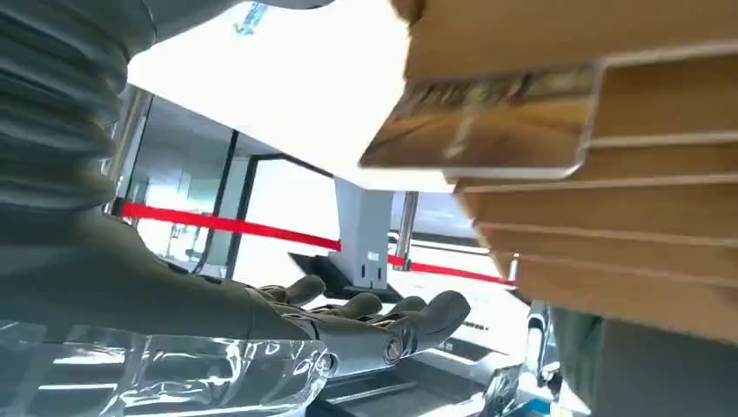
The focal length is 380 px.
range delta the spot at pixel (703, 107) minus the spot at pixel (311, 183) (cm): -378
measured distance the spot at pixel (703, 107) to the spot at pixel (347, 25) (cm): 19
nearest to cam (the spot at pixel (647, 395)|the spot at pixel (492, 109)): spot at pixel (492, 109)
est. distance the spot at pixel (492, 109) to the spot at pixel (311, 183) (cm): 384
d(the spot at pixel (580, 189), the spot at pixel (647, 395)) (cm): 12
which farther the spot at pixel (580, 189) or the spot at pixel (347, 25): spot at pixel (347, 25)
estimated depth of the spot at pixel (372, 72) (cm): 28
